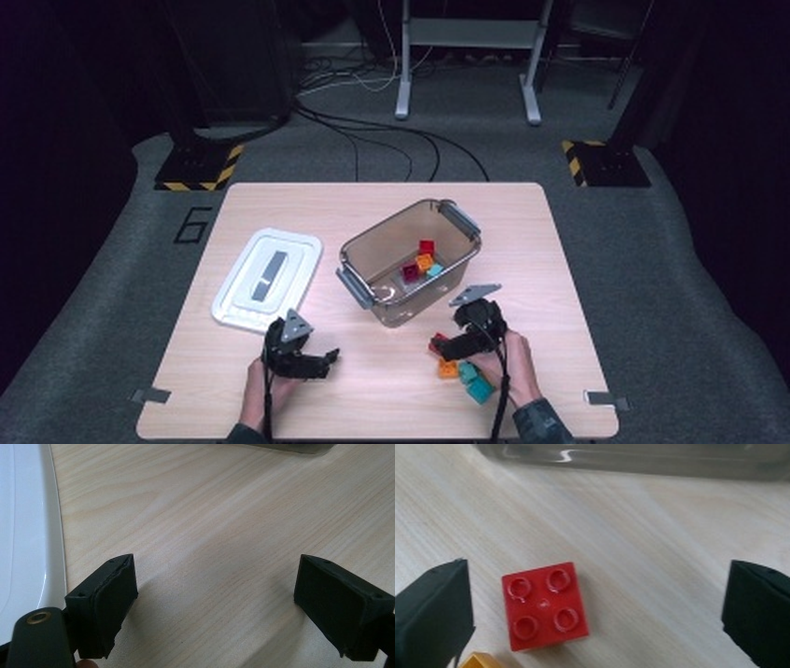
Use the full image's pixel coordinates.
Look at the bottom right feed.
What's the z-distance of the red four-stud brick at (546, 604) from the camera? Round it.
I'd estimate 12 centimeters.

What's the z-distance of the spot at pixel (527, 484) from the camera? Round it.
I'd estimate 16 centimeters.

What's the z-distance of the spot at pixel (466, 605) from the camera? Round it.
I'd estimate 9 centimeters.

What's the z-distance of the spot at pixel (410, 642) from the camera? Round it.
I'd estimate 6 centimeters.

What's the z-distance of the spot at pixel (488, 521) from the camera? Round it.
I'd estimate 16 centimeters.

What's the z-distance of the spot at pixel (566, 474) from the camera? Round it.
I'd estimate 17 centimeters.

